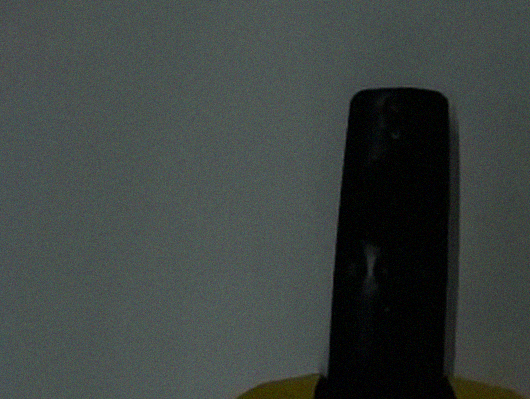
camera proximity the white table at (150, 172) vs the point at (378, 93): the point at (378, 93)
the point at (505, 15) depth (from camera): 138 millimetres
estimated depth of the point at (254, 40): 174 millimetres
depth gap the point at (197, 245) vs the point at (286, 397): 61 millimetres
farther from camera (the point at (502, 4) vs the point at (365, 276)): the point at (502, 4)
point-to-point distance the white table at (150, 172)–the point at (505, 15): 180 millimetres
